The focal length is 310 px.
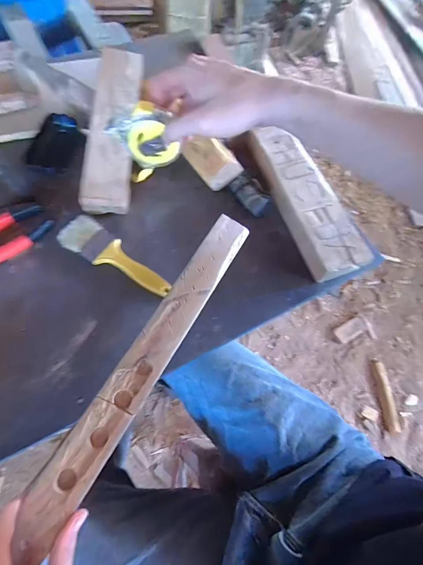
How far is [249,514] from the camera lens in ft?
1.342

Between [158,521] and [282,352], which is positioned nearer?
[158,521]

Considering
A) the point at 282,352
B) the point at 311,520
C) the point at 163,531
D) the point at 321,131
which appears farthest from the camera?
the point at 282,352

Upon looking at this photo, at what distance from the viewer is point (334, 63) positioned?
1701 mm

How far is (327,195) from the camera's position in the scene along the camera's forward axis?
44.0 cm

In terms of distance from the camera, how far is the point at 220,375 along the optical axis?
500mm

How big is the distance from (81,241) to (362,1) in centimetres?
236.1

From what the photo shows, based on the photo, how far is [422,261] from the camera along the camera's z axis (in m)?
1.284

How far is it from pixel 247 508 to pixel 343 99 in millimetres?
495

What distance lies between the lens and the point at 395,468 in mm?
425

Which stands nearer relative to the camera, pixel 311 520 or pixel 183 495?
pixel 311 520

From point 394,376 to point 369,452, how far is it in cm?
76.3

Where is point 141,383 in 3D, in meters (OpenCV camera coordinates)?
(-0.068, 0.098, 0.297)

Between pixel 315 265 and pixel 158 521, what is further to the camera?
pixel 158 521

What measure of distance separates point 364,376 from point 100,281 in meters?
1.033

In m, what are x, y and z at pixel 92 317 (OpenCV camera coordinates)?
(-0.149, 0.043, 0.380)

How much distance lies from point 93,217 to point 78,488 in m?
0.319

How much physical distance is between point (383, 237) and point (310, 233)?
1.116 meters

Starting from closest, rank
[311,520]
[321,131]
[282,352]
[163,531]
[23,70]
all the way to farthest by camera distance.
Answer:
[321,131] → [311,520] → [163,531] → [23,70] → [282,352]

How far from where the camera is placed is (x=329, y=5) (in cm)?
158.7

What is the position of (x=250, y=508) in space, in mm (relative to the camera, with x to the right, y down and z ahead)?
(53, 304, 412)

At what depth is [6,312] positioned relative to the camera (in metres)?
0.375

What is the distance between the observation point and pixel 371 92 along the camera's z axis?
5.797ft
